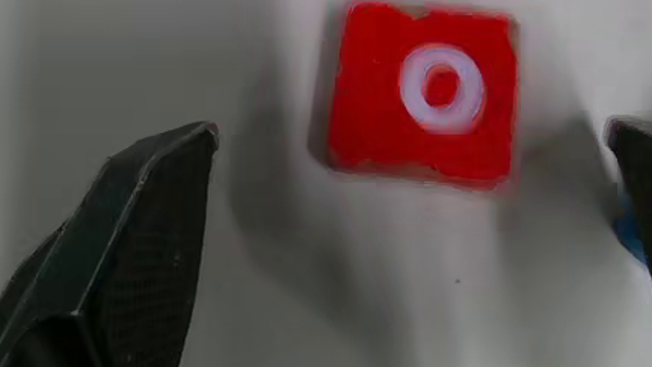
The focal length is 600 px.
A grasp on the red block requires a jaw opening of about 33 mm.
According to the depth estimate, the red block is 107 mm from the camera.
